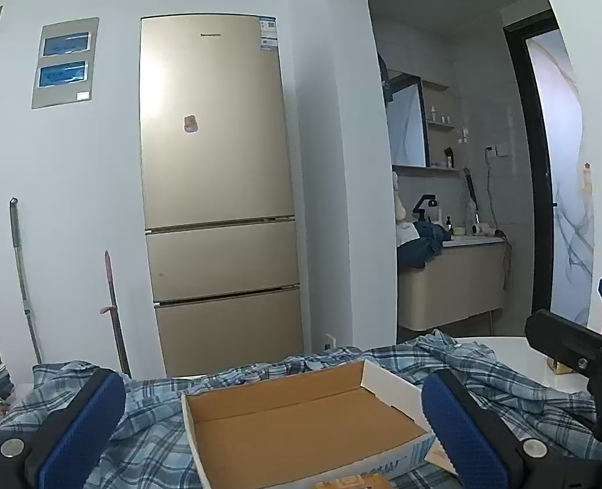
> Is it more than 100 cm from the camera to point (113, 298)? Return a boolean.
True
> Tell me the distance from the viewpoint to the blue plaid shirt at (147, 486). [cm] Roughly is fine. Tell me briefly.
Roughly 24 cm from the viewpoint.
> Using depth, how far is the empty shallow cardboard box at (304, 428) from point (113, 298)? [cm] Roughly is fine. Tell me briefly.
Roughly 115 cm in a straight line.
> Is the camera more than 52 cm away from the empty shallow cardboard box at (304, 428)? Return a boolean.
False
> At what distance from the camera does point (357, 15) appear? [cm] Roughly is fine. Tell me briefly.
It's about 143 cm away.
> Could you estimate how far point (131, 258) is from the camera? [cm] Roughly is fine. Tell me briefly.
About 153 cm from the camera.
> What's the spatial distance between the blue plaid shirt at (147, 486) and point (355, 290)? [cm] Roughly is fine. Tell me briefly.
It comes to 129 cm.
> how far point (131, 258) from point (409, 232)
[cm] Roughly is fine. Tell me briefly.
I'd say 129 cm.
